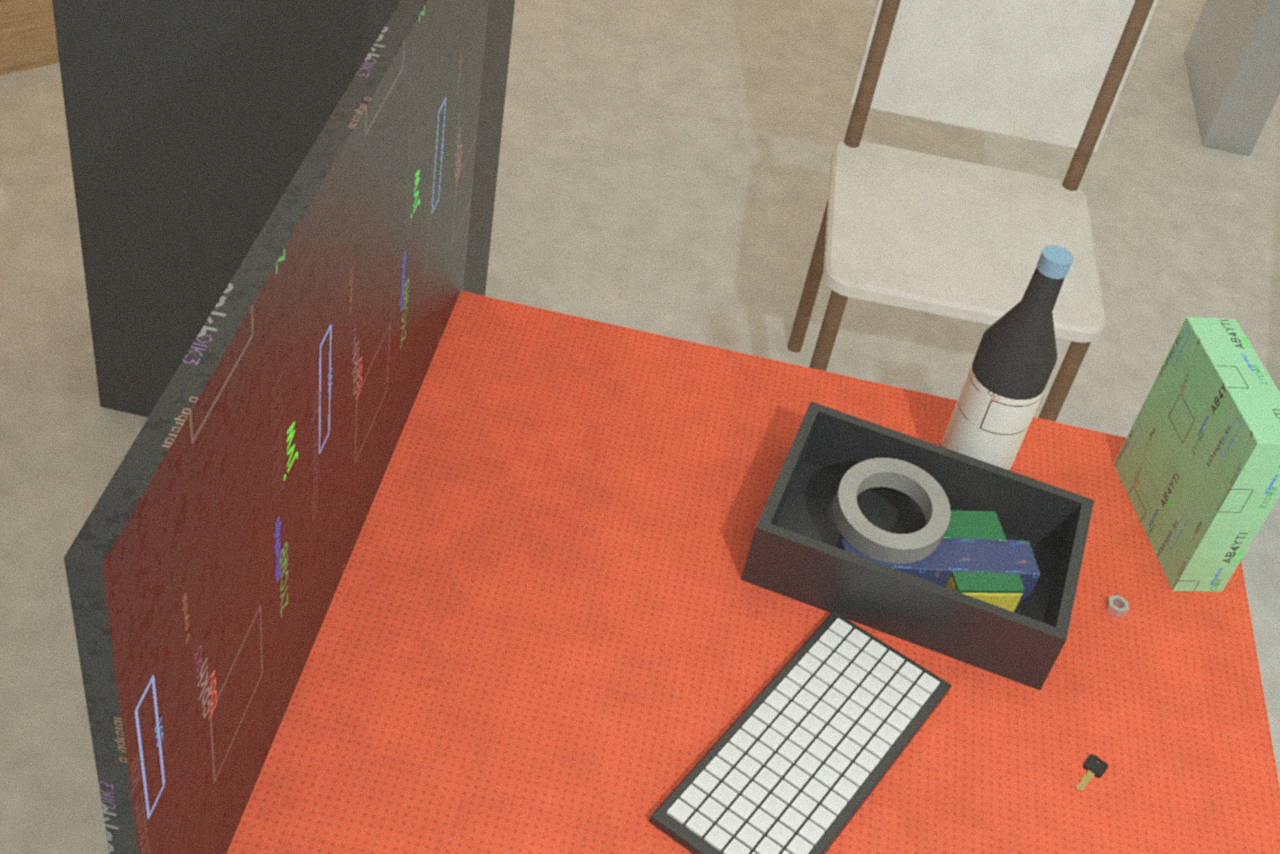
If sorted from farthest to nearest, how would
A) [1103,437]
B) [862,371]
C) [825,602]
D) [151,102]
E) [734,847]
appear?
1. [862,371]
2. [151,102]
3. [1103,437]
4. [825,602]
5. [734,847]

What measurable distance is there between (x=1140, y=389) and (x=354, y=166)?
2235mm

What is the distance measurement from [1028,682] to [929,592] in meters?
0.134

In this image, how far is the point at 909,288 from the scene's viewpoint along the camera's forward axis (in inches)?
93.87

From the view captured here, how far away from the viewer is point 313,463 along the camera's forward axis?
122.7cm

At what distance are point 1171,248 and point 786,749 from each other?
7.888 feet

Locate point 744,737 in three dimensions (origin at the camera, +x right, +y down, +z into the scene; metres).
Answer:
(0.091, 0.270, 1.361)

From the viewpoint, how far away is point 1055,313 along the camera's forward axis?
7.850 feet

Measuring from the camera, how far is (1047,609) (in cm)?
153.4

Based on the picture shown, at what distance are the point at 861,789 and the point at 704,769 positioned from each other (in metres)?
0.137

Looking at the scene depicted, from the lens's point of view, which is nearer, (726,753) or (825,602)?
(726,753)

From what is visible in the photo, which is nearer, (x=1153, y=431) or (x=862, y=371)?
(x=1153, y=431)

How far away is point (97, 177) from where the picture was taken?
2272mm

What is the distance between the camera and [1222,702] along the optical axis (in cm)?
149.4

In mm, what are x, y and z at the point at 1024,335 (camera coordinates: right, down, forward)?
(371, -88, 1507)

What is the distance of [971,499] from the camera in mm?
1604

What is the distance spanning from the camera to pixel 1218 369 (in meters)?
1.524
